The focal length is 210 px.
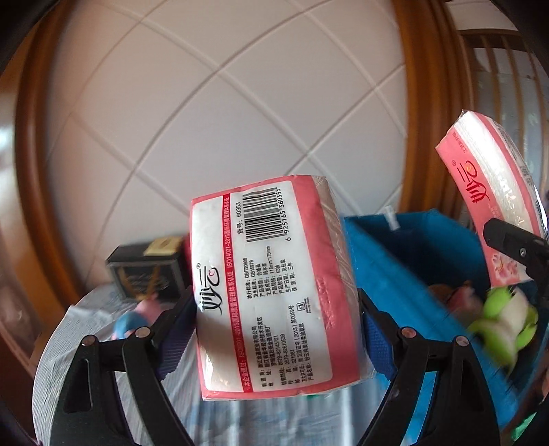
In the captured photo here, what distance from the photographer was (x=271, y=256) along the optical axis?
100 mm

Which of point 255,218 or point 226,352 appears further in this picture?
point 255,218

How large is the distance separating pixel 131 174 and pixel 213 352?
0.697 meters

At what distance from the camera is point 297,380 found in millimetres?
76

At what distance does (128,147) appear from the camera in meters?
0.524

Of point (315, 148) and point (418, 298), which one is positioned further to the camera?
point (315, 148)

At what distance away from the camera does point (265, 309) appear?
0.091 m

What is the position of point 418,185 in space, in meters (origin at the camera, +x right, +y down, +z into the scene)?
(0.612, -0.195, 0.733)

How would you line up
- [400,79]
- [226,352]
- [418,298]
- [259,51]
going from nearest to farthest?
1. [226,352]
2. [418,298]
3. [259,51]
4. [400,79]

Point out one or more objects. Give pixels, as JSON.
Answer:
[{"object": "bench", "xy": [86, 326]}, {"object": "blue container", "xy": [405, 261]}]

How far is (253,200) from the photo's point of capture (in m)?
0.113

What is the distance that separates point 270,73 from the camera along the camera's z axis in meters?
0.544

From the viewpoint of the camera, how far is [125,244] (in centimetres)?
64.5

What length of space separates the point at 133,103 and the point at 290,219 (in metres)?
0.710

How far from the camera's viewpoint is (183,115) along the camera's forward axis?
539 mm

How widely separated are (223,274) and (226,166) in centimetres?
60.3

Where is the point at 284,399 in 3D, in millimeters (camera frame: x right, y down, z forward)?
(21, 363, 350)

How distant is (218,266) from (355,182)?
79.1 cm
